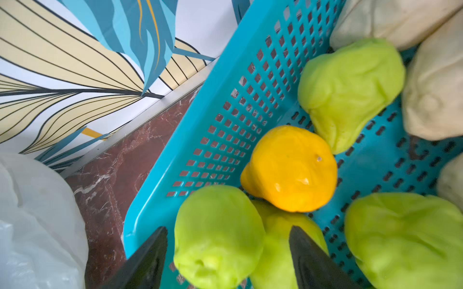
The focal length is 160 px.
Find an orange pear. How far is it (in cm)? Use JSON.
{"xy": [290, 170], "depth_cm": 12.4}
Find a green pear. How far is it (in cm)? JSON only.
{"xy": [217, 237], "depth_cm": 9.9}
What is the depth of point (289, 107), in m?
0.189
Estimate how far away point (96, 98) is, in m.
0.245
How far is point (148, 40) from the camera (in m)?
0.199
